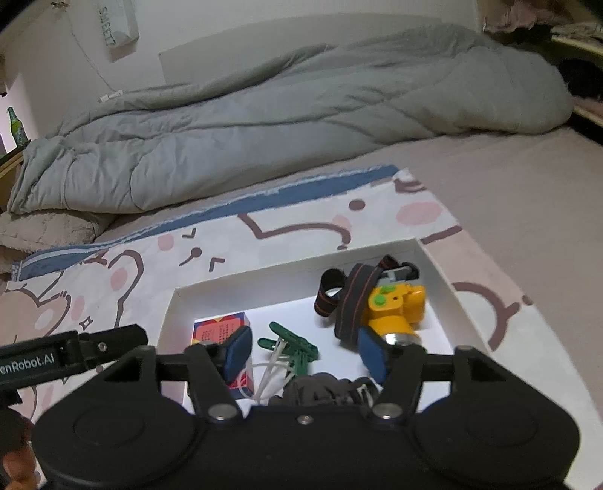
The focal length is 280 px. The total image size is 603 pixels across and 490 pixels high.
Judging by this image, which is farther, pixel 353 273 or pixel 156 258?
pixel 156 258

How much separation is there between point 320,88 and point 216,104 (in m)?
0.270

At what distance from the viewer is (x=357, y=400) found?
17.1 centimetres

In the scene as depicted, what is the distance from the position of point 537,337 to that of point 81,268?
0.685 metres

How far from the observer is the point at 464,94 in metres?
0.542

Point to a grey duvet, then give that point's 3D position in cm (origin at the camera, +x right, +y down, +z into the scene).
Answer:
(302,113), at (-1.2, -32.0, 54.6)

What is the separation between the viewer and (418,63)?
62.9 centimetres

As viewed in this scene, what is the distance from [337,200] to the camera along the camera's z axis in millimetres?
426

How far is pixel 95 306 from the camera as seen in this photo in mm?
353

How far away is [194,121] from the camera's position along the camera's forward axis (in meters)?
0.587

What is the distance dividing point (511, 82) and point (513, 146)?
26.3 cm

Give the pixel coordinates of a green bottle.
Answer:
[16, 126]

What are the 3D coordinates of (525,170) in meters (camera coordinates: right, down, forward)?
(0.461, -0.192, 0.437)

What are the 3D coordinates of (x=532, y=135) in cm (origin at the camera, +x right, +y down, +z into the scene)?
(66.5, -37.3, 56.1)

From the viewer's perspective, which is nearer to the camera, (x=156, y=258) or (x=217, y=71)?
(x=156, y=258)

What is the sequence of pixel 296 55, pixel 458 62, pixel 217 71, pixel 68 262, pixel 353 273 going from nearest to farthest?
pixel 353 273 < pixel 68 262 < pixel 458 62 < pixel 296 55 < pixel 217 71

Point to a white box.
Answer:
(437, 264)

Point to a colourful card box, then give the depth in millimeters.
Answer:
[221,326], 272 millimeters

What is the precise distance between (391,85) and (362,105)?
0.098 m

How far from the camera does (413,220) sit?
34.7cm

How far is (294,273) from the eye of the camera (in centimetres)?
28.4
